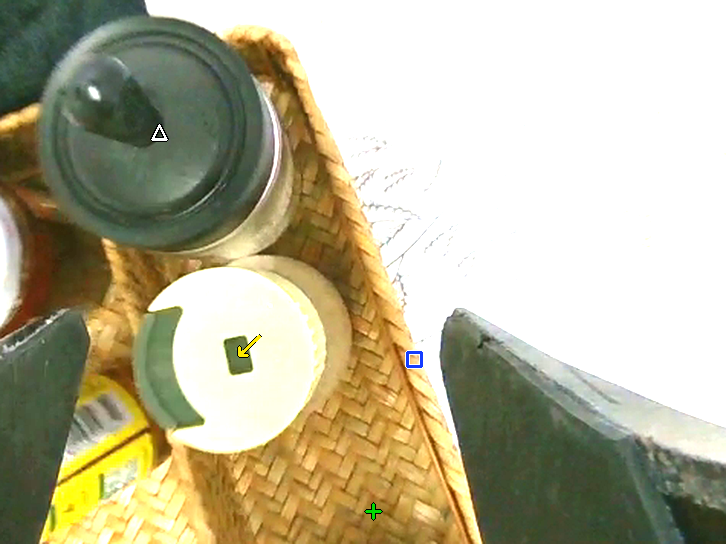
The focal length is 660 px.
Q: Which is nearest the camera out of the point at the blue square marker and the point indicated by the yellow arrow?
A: The point indicated by the yellow arrow.
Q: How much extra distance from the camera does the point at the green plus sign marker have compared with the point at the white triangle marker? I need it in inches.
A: About 4.2 in.
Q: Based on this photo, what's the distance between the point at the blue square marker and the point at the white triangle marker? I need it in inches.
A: About 4.1 in.
